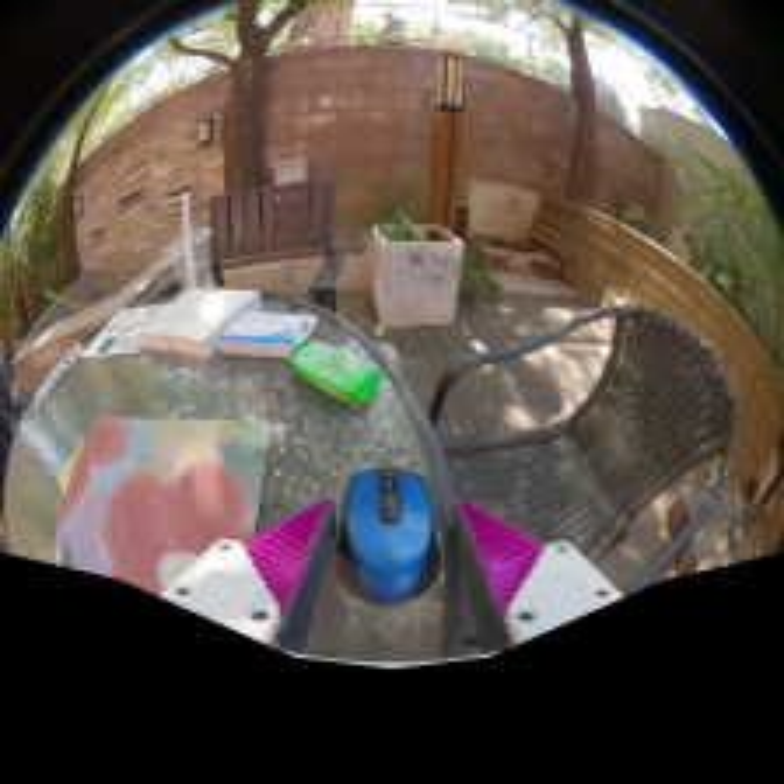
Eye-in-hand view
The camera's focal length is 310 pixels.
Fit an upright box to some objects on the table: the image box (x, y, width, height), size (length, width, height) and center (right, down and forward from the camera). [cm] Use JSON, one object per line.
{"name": "blue computer mouse", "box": [340, 469, 101, 133], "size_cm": [8.1, 5.2, 3.4], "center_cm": [-0.2, 8.4, 16.6]}
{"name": "green plastic packet", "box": [290, 340, 92, 62], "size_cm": [8.8, 4.1, 1.9], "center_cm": [-5.4, -1.6, 27.9]}

